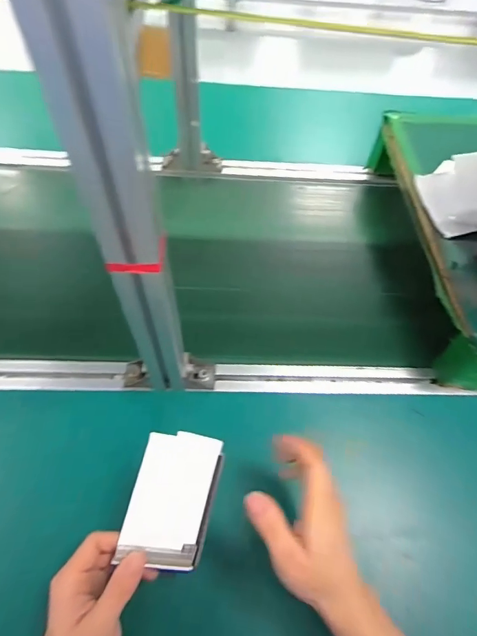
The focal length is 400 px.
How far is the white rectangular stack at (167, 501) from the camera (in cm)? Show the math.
Opposite edges: (186, 431), (151, 568)
Actual size ≈ 13.5 cm
Size in the image = √((186 - 151)² + (568 - 431)²) = 141 px
Distance from the camera = focal length × actual size / size in the image = 400 × 13.5 / 141 = 38.3 cm
